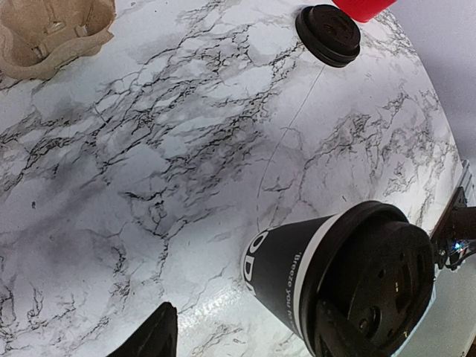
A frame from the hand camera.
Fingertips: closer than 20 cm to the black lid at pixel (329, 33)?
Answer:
No
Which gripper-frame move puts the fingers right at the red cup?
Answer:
Right by 18 cm, up by 21 cm and forward by 31 cm
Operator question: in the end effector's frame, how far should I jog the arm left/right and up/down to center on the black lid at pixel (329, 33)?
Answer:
Right by 10 cm and up by 14 cm
